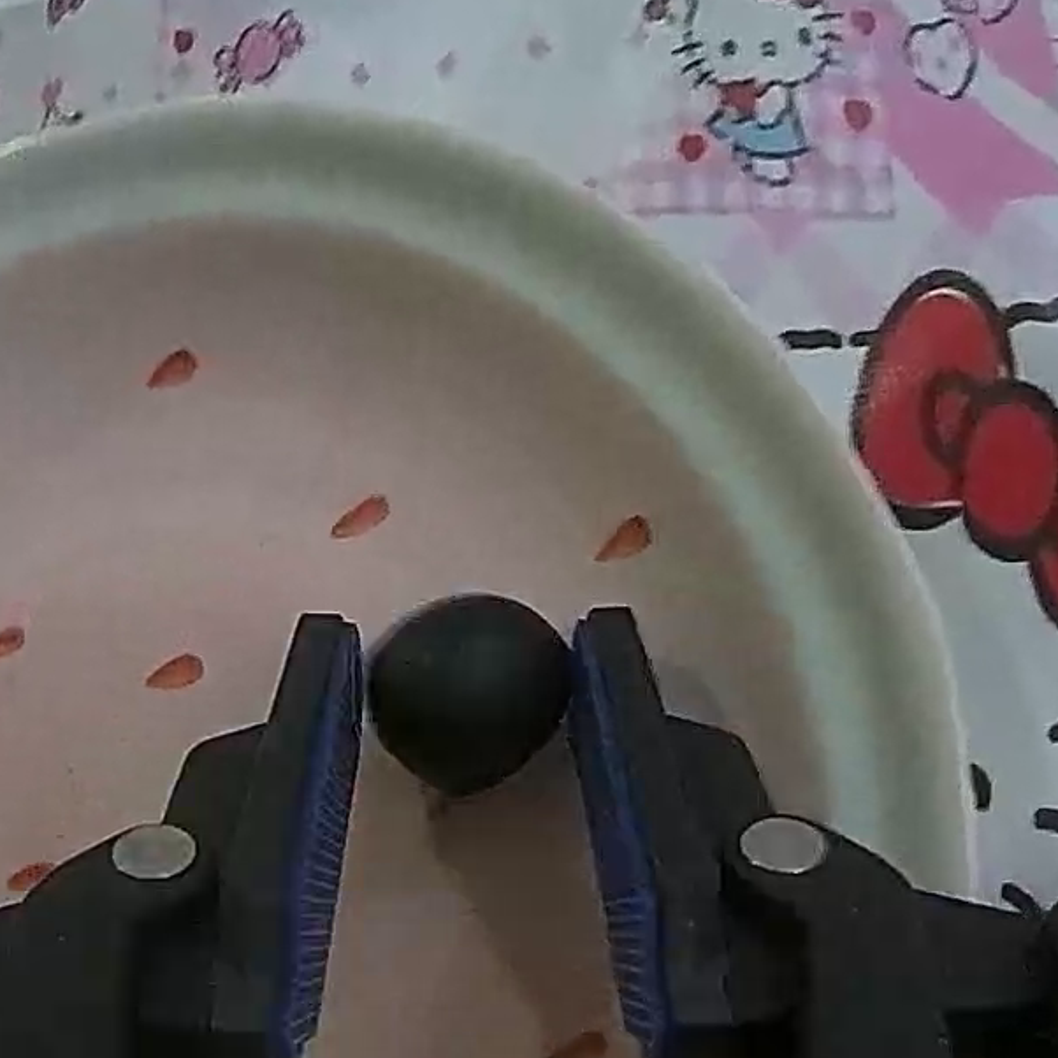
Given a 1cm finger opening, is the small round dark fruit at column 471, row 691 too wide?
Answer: yep
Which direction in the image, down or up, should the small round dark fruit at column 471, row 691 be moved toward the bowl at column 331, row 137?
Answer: up
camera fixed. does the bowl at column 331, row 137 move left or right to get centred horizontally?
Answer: right
